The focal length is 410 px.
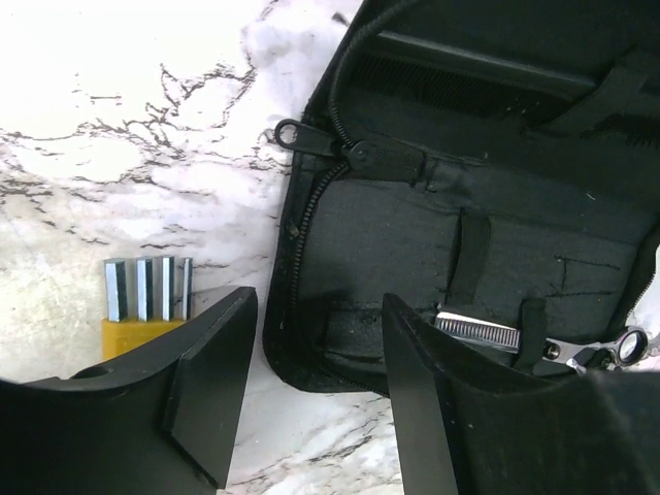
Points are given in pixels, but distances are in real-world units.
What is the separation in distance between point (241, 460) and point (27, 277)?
10.3 cm

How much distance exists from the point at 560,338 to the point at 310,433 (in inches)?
5.44

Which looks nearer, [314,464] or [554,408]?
[554,408]

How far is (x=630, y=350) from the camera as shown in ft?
0.75

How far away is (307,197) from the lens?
151 mm

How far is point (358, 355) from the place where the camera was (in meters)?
0.17

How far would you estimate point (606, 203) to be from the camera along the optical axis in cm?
20.3

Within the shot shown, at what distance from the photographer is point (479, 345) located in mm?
191

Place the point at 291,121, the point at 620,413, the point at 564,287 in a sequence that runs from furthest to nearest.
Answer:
the point at 564,287 → the point at 291,121 → the point at 620,413

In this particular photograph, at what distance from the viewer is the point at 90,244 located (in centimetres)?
12.9

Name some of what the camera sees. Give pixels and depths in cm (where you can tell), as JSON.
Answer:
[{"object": "elastic strap", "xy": [531, 325], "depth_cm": 19.8}, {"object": "small yellow block", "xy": [136, 338]}, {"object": "silver scissors", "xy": [578, 352], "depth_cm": 21.4}, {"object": "black comb", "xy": [474, 72]}]

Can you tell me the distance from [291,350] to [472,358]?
0.09m

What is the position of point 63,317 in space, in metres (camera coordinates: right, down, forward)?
(-0.088, 0.021, 0.130)

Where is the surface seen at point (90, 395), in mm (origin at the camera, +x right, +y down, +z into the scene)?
(-31, 18, 51)

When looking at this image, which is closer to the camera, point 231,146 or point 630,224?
point 231,146

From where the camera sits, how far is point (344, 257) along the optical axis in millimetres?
161

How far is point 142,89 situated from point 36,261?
63 mm

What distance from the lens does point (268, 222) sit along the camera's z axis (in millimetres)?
150
